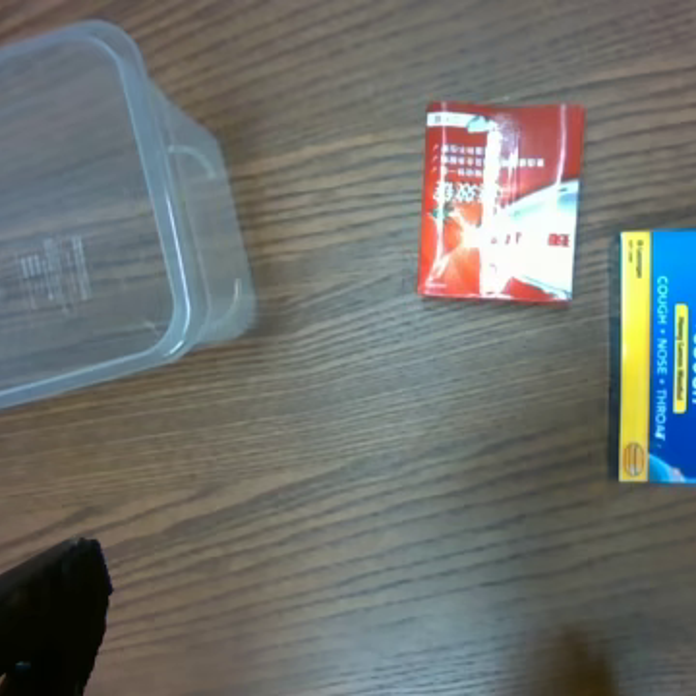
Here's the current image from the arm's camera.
Relative to the gripper, the container at column 8, row 205 is on the left.
In the wrist camera image, the vertical offset of the red box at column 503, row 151 from the gripper's pointing line is 3.4 centimetres up.
Along where the gripper points, the separation between its tips and the red box is 22.0 centimetres.
To bring the tool in line with the red box, nudge it right.
The approach depth from the fingertips to the container at column 8, row 205 is about 28.0 centimetres.
